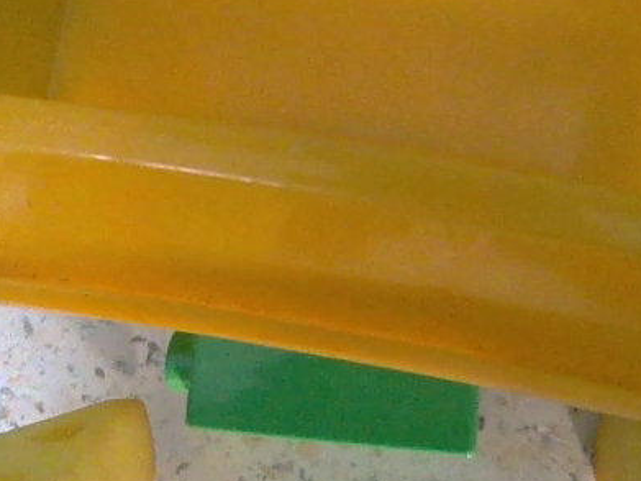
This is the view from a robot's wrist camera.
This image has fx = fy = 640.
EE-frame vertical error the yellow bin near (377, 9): 5.3 cm up
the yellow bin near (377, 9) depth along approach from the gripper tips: 3.8 cm
